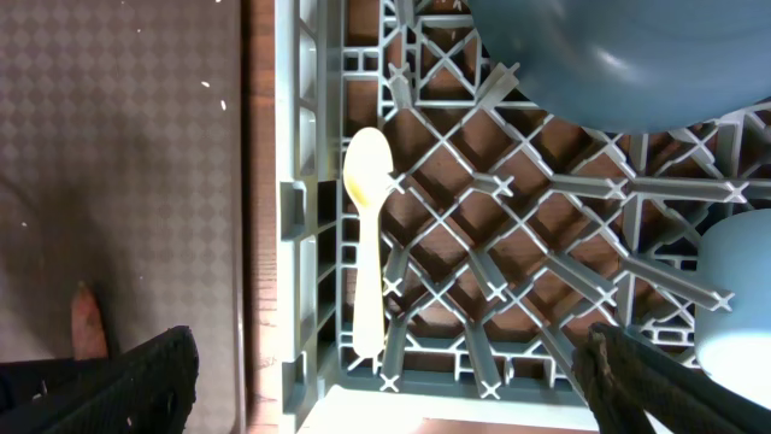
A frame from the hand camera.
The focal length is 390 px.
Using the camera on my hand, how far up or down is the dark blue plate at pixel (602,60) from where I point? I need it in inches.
up 2.4 inches
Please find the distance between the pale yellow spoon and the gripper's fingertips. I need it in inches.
about 6.7 inches
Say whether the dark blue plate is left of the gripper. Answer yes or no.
no
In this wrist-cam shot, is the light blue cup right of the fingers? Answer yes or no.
yes
